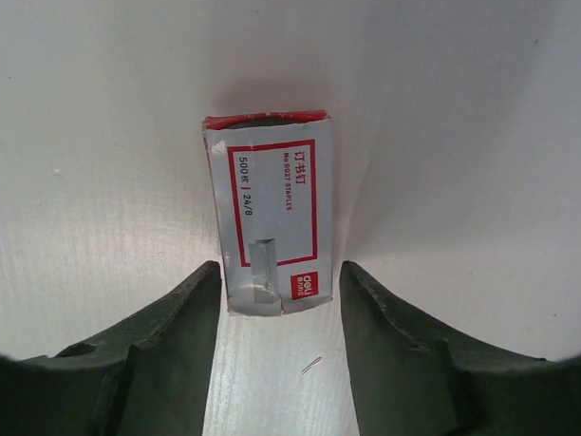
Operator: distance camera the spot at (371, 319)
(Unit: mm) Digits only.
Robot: 95
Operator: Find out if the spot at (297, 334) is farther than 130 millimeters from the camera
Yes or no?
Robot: Yes
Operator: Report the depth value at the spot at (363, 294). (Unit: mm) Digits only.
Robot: 108
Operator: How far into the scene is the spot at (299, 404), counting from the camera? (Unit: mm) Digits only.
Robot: 195
